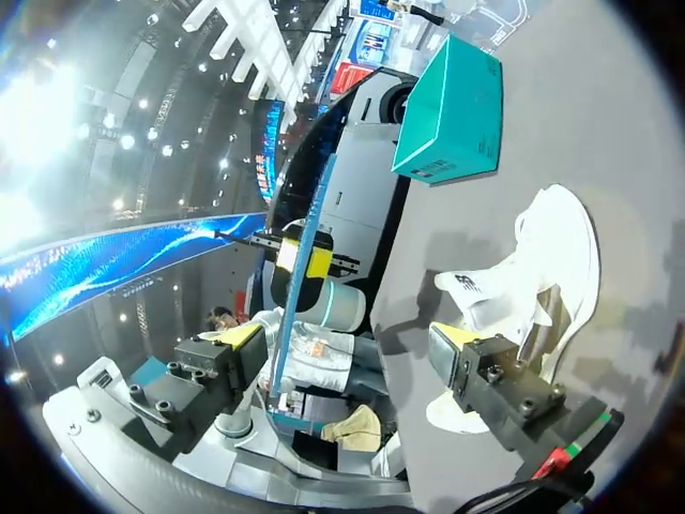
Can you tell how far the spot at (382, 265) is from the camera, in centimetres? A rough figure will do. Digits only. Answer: 282
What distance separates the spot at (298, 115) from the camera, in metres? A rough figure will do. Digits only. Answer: 4.93
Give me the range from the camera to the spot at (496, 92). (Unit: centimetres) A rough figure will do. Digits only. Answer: 31
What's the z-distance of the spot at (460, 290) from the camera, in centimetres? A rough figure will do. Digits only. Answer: 15
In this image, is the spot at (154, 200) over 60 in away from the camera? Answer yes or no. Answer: Yes.
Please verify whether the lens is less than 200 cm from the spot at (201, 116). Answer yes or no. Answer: No.
